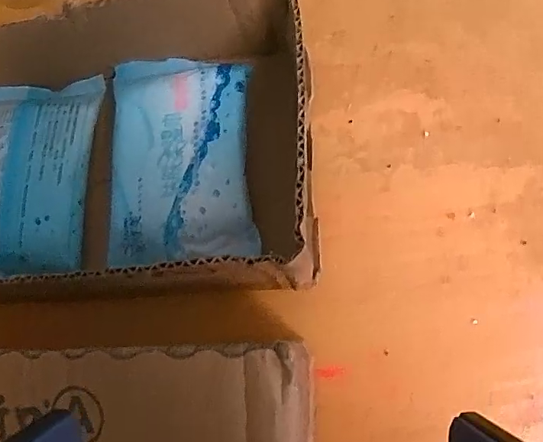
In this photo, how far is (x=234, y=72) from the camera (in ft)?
0.922

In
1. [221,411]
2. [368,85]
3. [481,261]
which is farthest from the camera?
[368,85]

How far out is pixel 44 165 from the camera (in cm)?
28.5

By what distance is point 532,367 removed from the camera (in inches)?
9.81

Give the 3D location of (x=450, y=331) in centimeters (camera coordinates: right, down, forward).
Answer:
(8.7, 5.2, 26.0)

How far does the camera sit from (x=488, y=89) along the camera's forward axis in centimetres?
28.3

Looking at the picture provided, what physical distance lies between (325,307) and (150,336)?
0.091 meters

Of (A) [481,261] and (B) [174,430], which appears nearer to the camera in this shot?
(B) [174,430]

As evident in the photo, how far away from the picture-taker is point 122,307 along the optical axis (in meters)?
0.289

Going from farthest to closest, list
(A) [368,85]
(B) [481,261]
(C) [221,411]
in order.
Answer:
1. (A) [368,85]
2. (B) [481,261]
3. (C) [221,411]

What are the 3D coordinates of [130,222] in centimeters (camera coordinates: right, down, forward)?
(-6.8, 0.0, 27.1)

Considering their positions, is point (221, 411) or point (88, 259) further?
point (88, 259)

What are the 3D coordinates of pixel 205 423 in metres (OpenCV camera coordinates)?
(-0.023, 0.069, 0.184)

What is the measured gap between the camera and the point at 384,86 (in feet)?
0.959

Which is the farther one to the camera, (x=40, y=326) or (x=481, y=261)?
(x=40, y=326)

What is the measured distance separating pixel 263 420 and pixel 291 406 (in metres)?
0.010

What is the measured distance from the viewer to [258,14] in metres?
0.265

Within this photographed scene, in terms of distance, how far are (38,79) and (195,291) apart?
0.158 metres

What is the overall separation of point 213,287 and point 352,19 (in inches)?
6.56

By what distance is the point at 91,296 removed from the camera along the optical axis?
27.7 centimetres

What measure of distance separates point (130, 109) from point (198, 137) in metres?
0.042

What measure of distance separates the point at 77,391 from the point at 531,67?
275 millimetres

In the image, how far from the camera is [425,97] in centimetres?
28.8
